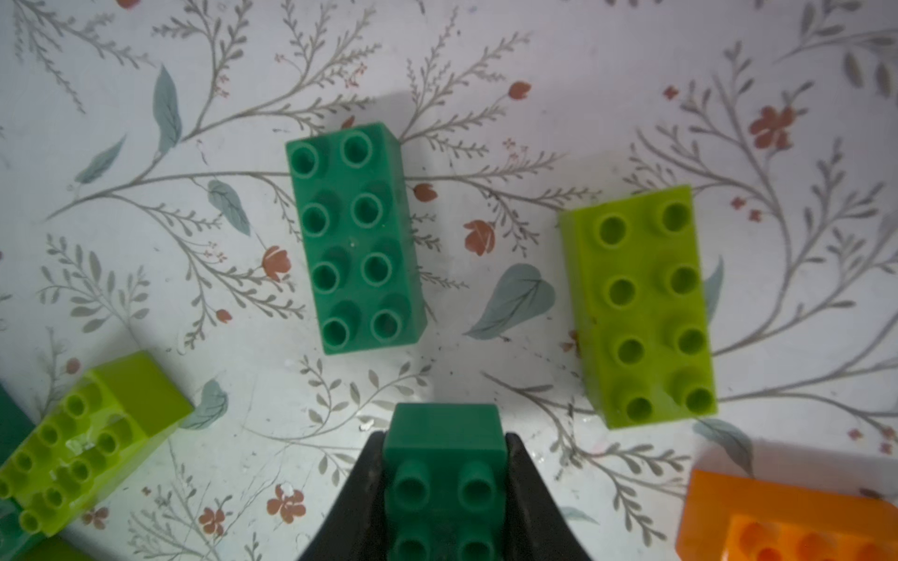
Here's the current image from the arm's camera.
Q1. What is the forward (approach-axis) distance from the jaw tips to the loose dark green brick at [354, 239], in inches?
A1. I'd say 1.2 inches.

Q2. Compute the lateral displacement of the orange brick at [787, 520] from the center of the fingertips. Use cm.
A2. Best guess: 10.3 centimeters right.

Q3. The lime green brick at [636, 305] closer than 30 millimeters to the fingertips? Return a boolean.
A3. False

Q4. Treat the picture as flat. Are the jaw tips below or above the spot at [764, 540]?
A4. In the picture, the jaw tips are above the spot at [764, 540].

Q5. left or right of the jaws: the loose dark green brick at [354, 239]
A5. Left for the loose dark green brick at [354, 239].

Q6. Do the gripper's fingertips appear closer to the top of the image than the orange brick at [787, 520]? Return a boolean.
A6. True.

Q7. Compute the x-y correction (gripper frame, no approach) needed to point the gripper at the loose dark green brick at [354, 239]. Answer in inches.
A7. Shift 1.1 inches left and 2.1 inches up.

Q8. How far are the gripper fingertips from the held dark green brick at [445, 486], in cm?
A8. Roughly 1.6 centimeters.

